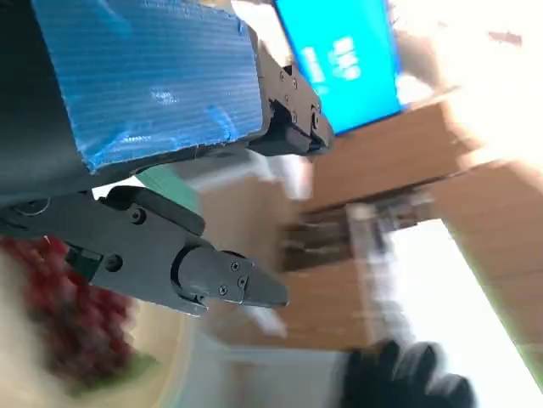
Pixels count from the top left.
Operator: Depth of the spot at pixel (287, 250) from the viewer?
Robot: about 325.3 centimeters
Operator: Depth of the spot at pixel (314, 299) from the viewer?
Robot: about 259.8 centimeters
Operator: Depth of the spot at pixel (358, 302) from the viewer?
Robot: about 245.0 centimeters
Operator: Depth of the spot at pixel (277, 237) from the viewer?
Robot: about 321.6 centimeters
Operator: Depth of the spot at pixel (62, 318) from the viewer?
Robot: about 26.9 centimeters
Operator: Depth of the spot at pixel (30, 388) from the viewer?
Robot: about 24.4 centimeters
